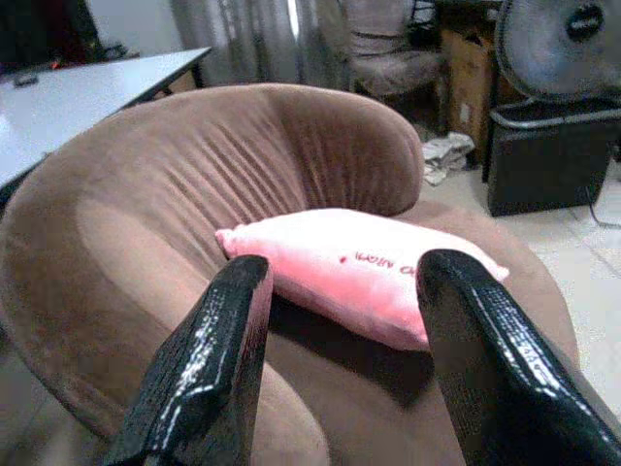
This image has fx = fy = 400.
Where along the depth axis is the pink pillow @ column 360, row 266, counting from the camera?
51.5 cm
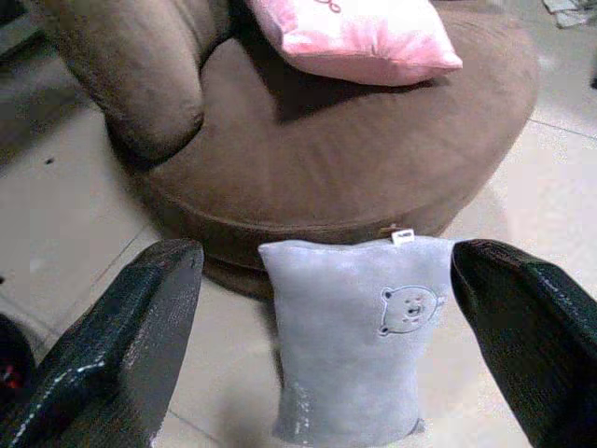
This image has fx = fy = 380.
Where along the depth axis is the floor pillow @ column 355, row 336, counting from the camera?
48.5 cm
